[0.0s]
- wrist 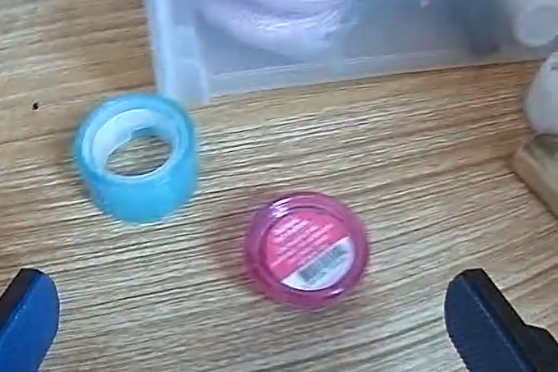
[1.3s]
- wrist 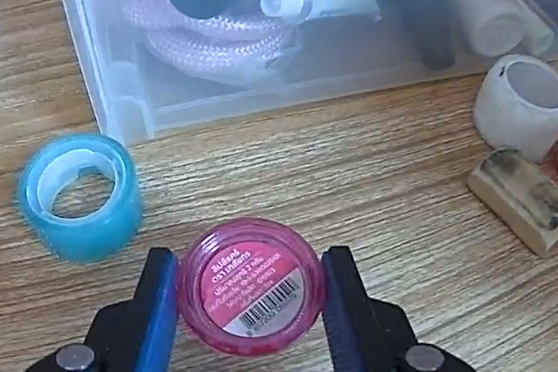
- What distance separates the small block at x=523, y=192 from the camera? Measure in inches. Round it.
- About 6 in
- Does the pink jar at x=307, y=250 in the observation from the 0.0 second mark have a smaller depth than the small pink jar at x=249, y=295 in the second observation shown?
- Nope
